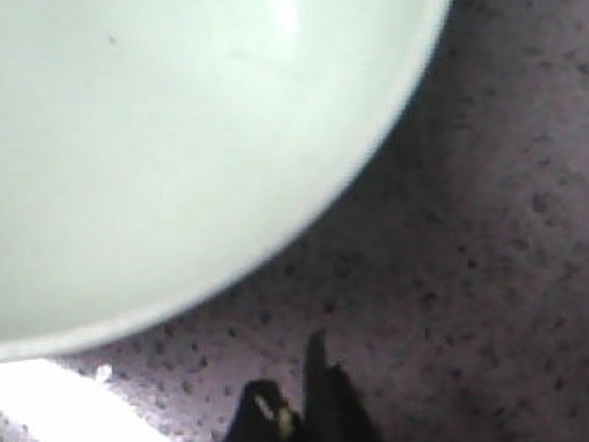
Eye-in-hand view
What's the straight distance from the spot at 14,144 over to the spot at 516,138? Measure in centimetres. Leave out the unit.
9.8

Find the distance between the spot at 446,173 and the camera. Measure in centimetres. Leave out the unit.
16.8

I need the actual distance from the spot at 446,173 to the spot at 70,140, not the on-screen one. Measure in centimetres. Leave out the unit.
7.4

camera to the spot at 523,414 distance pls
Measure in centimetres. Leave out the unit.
15.7

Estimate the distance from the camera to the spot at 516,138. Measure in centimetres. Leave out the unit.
16.9

